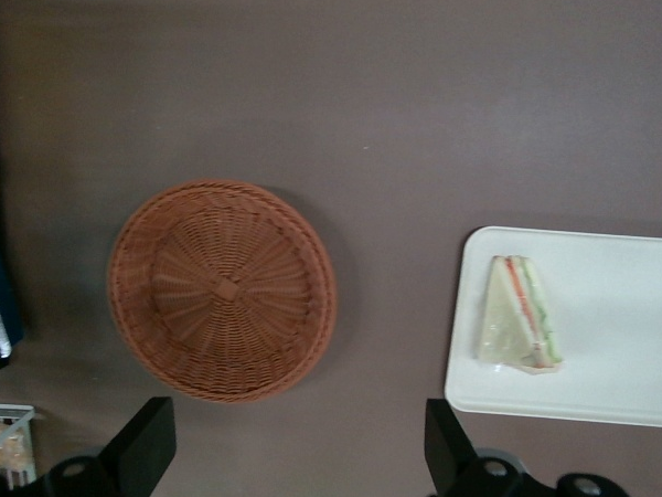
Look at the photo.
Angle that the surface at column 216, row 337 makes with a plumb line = 88°
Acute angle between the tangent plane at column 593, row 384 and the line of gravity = 89°
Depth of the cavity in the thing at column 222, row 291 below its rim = 4.5 cm
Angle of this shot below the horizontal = 79°
